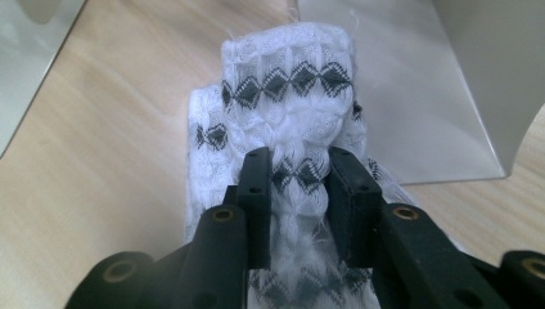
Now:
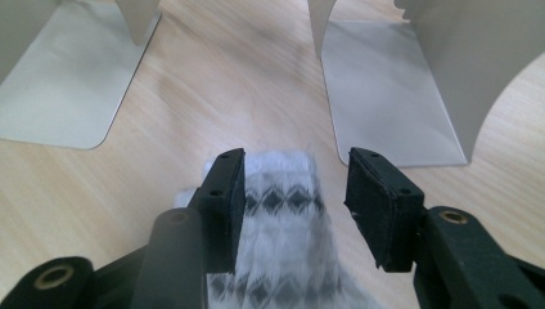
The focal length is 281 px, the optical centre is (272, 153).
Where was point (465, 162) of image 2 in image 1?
[503, 175]
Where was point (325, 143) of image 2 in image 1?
hidden
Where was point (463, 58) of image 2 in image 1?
[503, 24]
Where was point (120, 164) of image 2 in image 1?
[19, 189]
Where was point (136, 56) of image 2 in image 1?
[57, 39]
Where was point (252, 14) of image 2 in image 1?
out of view
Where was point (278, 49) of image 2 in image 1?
[245, 23]
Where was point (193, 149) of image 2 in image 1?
[122, 166]
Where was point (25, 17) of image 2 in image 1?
out of view
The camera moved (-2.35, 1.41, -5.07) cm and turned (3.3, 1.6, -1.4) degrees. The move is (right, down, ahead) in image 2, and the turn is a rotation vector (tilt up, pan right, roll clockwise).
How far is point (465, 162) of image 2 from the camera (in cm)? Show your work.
In image 1: (503, 175)
Lens distortion: small
Corrected for the turn = (503, 175) rotated by (-3.3, -1.6, 1.4) degrees = (491, 196)
Disparity in y = 196 - 162 = 34 px
Pixels from centre = 196 - 153 = 43 px
Depth = (focal length * move down - pixels from centre * move ahead) / disparity = (281 * 1.41 - 43 * (-5.07)) / 34 = (396.21 - (-218.01)) / 34 = 614.22 / 34 = 18.1 cm
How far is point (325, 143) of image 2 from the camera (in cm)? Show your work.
In image 1: hidden, so can't triangulate
Depth by eye: about 18.4 cm
